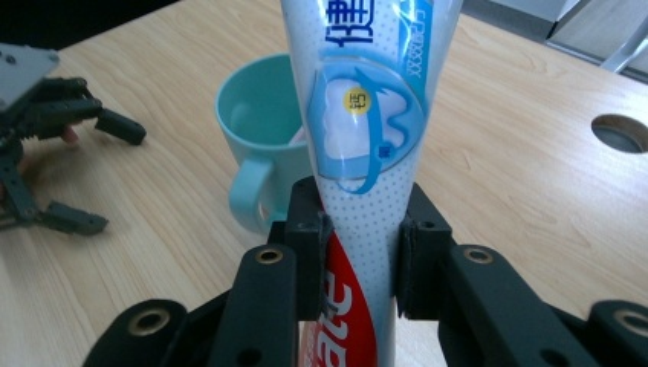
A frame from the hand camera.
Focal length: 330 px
The distance from the camera to the spot at pixel column 581, row 207 comes out to 25.6 cm.
Measured from the camera, the spot at pixel column 153, row 250 is 25.6 cm away.
Of the pair the spot at pixel column 57, row 260 and the spot at pixel column 625, row 68, the one farther out is the spot at pixel column 625, row 68.
The distance from the camera to the spot at pixel column 115, row 120 is 29.8 cm.
